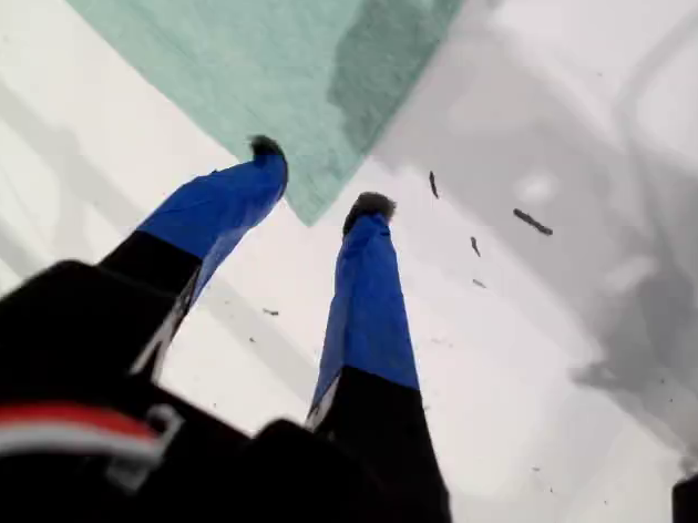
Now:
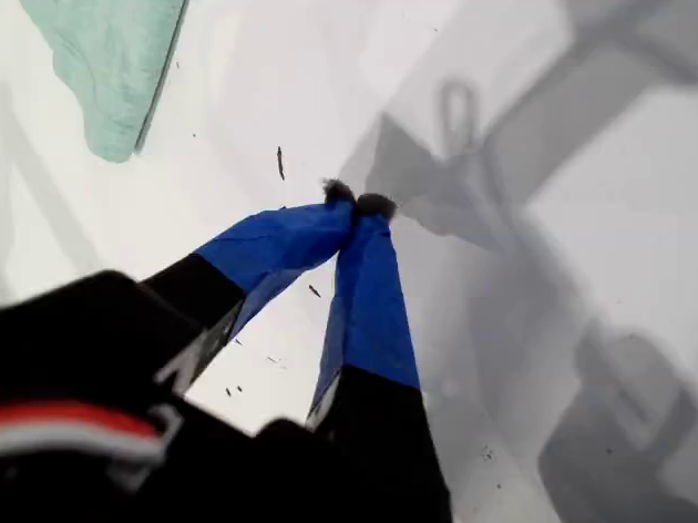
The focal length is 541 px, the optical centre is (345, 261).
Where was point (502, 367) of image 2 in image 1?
out of view
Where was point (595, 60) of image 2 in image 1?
out of view
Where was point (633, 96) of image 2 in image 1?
out of view
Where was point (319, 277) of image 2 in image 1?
[507, 269]
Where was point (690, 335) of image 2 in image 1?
out of view
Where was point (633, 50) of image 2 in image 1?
out of view
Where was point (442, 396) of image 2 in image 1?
[646, 345]
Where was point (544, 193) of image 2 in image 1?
out of view
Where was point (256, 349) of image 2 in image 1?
[436, 336]
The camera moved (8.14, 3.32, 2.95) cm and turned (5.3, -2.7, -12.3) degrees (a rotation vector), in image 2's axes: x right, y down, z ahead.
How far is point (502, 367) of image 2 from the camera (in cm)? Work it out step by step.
In image 1: out of view, so can't triangulate
Depth by eye ≈ 15.0 cm
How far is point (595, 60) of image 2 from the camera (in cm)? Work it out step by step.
In image 1: out of view, so can't triangulate
Depth by eye ≈ 11.5 cm
